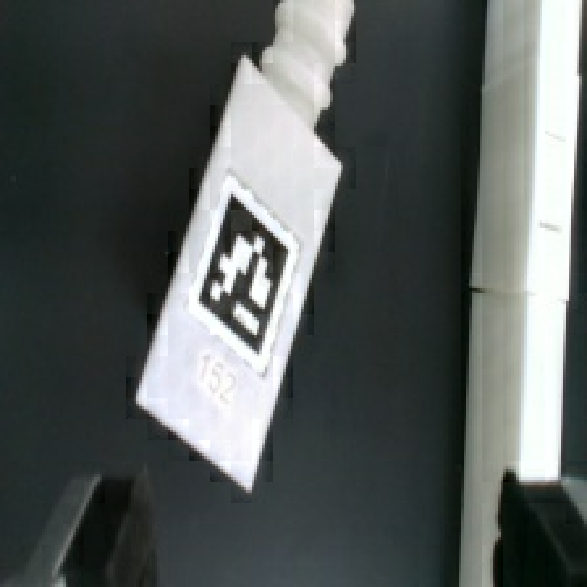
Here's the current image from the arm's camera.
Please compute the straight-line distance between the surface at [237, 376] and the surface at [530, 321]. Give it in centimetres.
Approximately 11.4 cm.

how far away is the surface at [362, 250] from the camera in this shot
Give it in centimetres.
Approximately 17.1 cm.

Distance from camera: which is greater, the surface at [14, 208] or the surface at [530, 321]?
The surface at [530, 321].

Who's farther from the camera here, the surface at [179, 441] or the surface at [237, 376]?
The surface at [179, 441].

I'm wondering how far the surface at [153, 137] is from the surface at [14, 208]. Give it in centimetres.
Approximately 4.5 cm.

